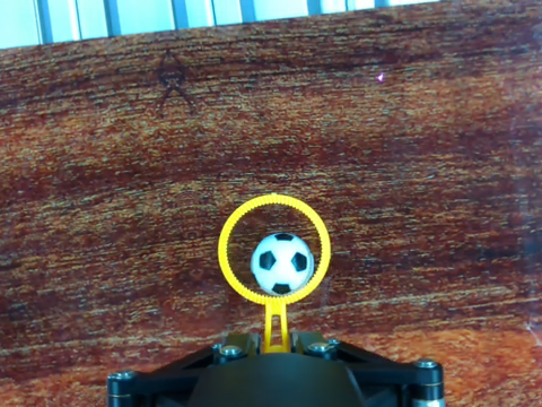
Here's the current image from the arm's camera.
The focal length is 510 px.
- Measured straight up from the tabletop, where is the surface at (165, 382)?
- Measured up from the tabletop, the surface at (165, 382) is at 17.9 cm.
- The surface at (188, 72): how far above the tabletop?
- The surface at (188, 72) is 0.0 cm above the tabletop.
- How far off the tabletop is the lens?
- The camera is 30.3 cm above the tabletop.
